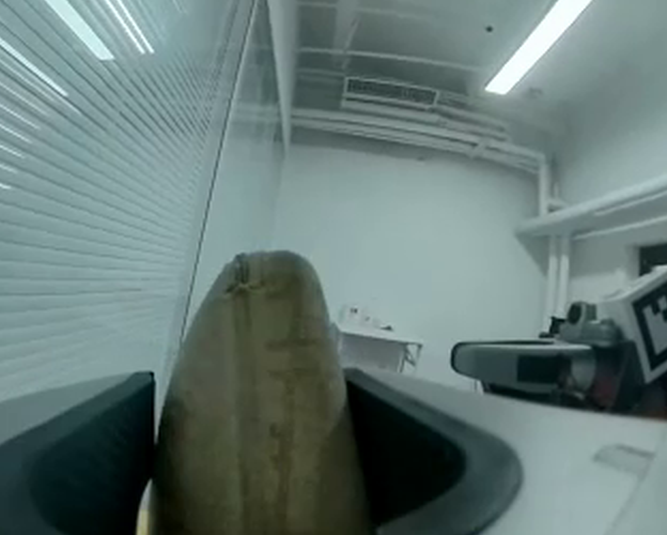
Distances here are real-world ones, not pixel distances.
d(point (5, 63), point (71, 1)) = 15 centimeters
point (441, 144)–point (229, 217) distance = 256 centimeters
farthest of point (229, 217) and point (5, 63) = Point (229, 217)
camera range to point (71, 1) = 23 centimeters
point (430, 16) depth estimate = 225 centimeters
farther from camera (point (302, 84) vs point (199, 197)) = Point (302, 84)
